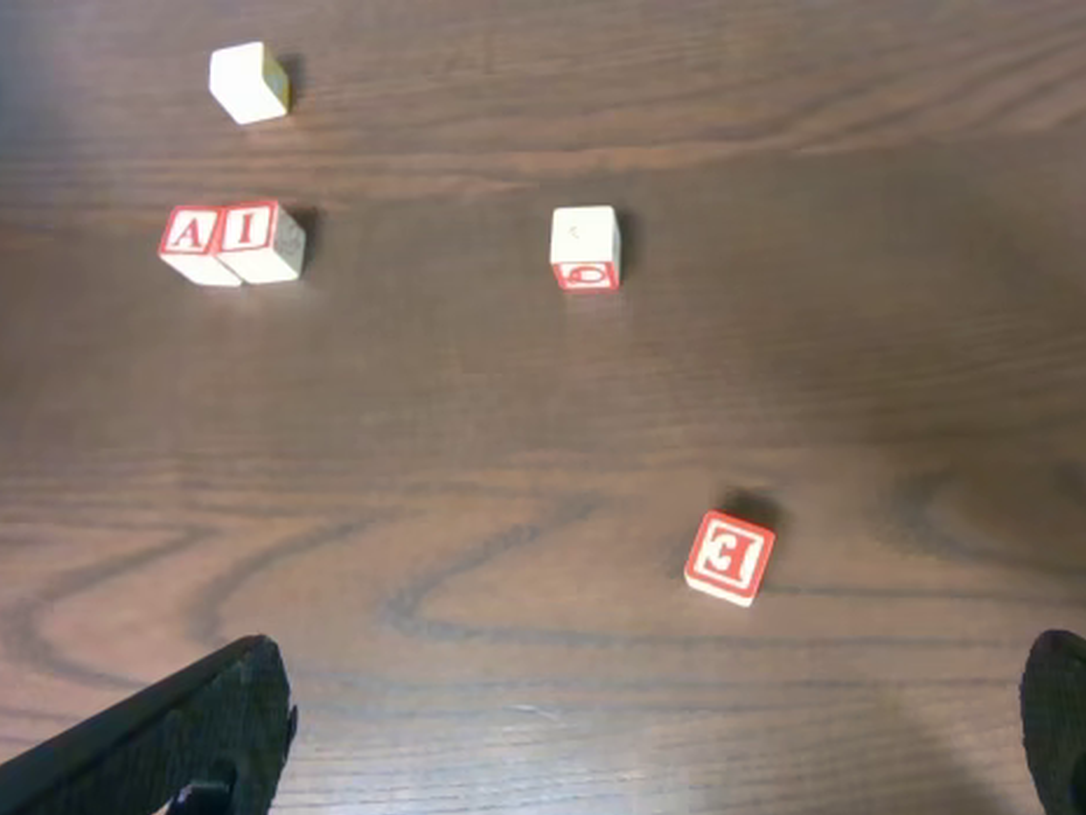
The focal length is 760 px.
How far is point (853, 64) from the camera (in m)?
0.424
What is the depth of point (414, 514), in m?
0.362
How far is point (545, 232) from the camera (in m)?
0.407
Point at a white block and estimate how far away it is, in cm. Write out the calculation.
Pixel: (248, 80)
Opposite edges: (212, 90), (285, 75)
Size in the image = sqrt((285 - 212)^2 + (90 - 75)^2) = 75 px
True size: about 4.1 cm
Distance from the camera = focal length * true size / size in the image = 760 * 4.1 / 75 = 41.5 cm
